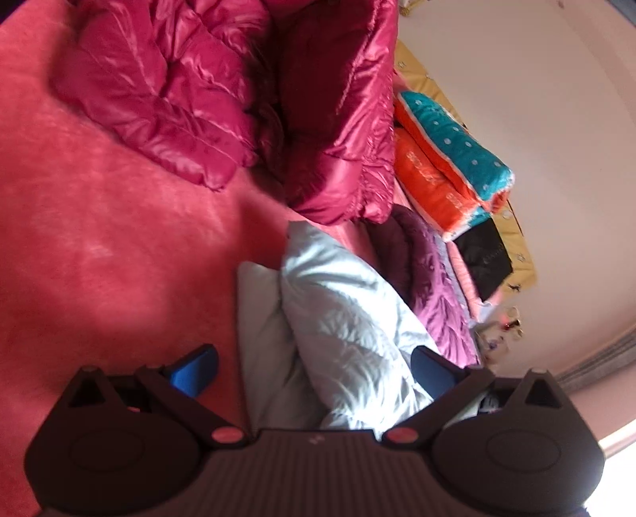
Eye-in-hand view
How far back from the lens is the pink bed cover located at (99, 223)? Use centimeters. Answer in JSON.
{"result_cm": 10}
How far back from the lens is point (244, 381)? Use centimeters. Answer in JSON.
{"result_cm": 14}
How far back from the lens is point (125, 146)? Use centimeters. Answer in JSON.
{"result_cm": 13}
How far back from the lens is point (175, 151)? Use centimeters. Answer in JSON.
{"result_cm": 14}
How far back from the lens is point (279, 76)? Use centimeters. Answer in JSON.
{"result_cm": 22}
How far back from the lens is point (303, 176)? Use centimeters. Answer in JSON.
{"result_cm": 22}
